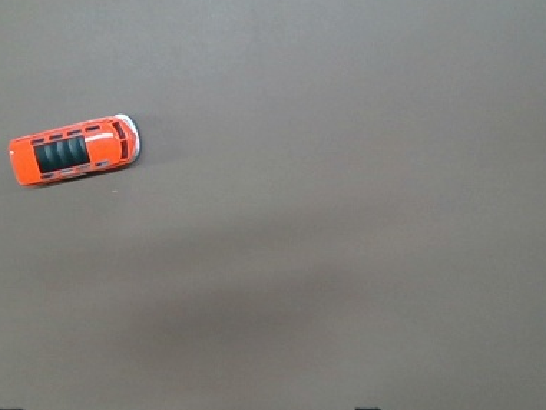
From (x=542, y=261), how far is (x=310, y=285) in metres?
0.26

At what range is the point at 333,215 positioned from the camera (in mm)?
610

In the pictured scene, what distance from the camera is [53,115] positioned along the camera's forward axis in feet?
1.85

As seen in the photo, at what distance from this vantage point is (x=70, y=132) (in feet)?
1.74

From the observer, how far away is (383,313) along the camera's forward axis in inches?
25.01

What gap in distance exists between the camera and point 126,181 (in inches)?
22.95

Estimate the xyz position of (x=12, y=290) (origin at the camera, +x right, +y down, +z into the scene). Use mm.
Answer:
(-289, 95, 592)

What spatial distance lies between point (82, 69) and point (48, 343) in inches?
12.02

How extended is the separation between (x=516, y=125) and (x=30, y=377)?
0.60m

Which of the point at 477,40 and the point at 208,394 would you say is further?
the point at 208,394

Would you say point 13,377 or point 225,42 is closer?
point 225,42

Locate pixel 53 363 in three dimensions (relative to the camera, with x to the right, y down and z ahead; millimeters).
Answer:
(-249, 180, 610)

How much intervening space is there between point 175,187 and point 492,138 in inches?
13.44

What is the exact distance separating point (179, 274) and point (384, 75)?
0.997 ft

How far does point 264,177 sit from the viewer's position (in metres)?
0.60

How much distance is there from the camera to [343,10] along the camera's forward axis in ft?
1.88

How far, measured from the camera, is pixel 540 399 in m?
0.67

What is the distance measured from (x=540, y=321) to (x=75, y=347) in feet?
1.74

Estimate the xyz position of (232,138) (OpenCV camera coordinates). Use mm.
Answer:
(-43, -70, 585)

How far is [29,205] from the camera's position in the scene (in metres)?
0.58

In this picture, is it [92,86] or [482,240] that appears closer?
[92,86]
